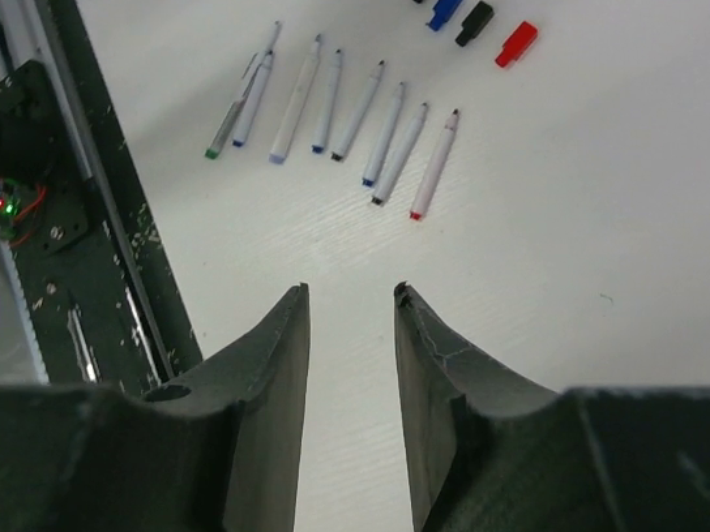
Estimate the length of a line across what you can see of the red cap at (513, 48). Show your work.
True size ≈ 3.4 cm
Endpoints: (499, 64), (533, 26)
Apparent size = sqrt((533 - 499)^2 + (64 - 26)^2) = 51 px
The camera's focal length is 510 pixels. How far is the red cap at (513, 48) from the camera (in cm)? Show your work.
Depth = focal length * true size / apparent size = 510 * 3.4 / 51 = 34.0 cm
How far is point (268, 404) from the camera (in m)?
0.07
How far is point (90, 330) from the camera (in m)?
0.46
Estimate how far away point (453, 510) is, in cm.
7.0
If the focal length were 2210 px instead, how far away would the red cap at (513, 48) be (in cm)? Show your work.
Depth = focal length * true size / apparent size = 2210 * 3.4 / 51 = 147.3 cm
